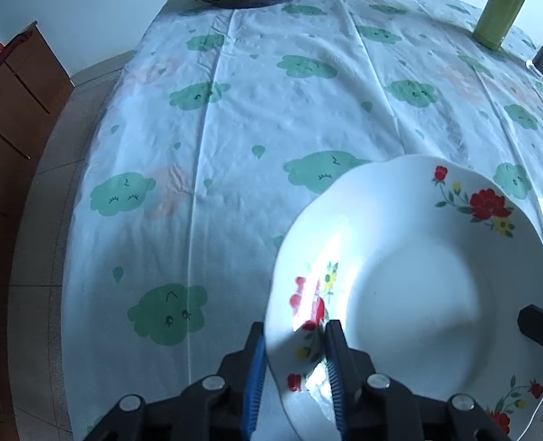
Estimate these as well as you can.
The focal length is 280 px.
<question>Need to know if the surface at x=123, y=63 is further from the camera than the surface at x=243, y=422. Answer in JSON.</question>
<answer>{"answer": true}</answer>
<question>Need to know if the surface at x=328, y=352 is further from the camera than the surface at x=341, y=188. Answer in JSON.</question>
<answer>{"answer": false}</answer>
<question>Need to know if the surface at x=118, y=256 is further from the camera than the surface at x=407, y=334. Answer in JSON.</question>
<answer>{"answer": true}</answer>
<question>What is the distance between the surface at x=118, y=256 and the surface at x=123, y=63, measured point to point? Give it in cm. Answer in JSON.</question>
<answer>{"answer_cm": 216.6}</answer>
